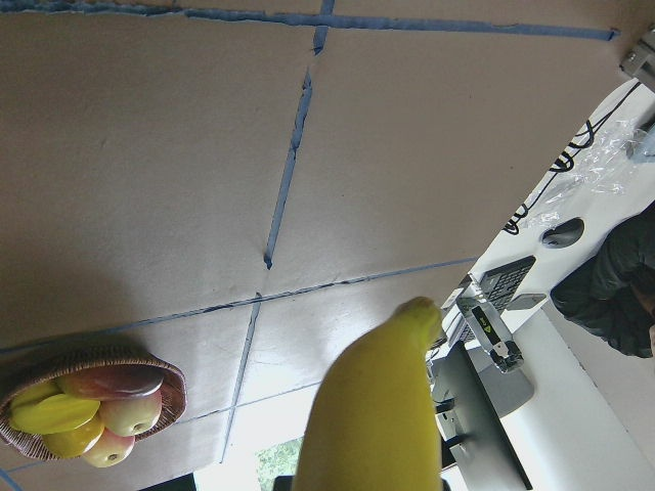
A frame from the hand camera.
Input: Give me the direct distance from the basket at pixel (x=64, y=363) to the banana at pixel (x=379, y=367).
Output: ~0.48 m
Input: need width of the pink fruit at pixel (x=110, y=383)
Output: ~0.04 m
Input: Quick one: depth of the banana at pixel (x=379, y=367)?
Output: ~0.20 m
